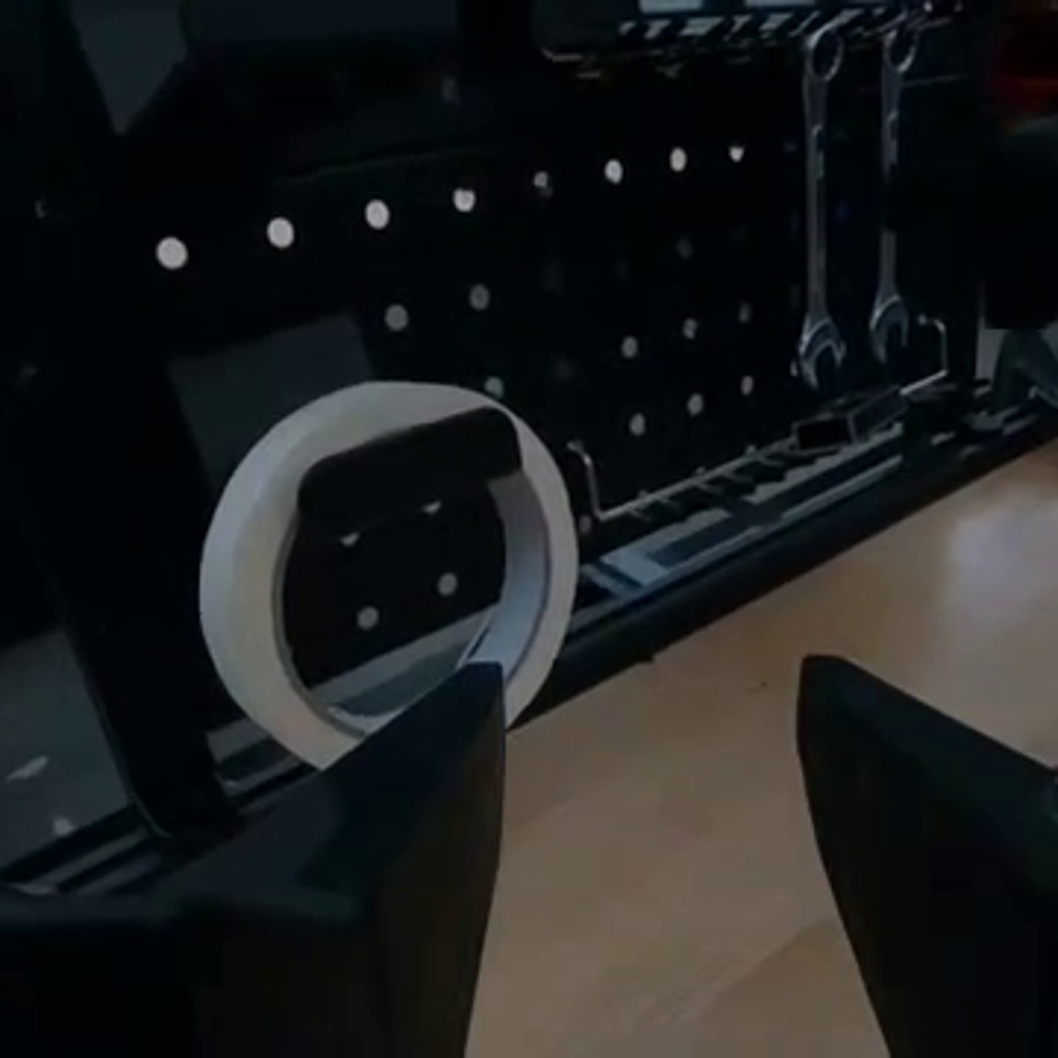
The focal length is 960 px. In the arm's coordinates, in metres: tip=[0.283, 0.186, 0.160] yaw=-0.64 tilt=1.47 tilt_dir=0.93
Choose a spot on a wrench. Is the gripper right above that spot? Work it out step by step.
Wrench: pixel (824, 48)
Spot straight below the gripper: below the image
Gap right in the image ≈ 0.091 m
Gap up in the image ≈ 0.320 m
Image right, in the arm's axes = (cos(yaw), sin(yaw)) = (cos(-0.64), sin(-0.64)) = (0.802, -0.597)
Image up, in the arm's axes = (-sin(yaw), cos(yaw)) = (0.597, 0.802)
Move = gap right · image right + gap up · image up = 0.091 · (0.802, -0.597) + 0.320 · (0.597, 0.802) = (0.264, 0.202) m
Target = tip + move = (0.283, 0.186) + (0.264, 0.202) = (0.547, 0.388) m
Length of the move = √(0.264² + 0.202²) = 0.332 m
Lined up (within 0.02 m)? 0.332 ≥ 0.02, so no
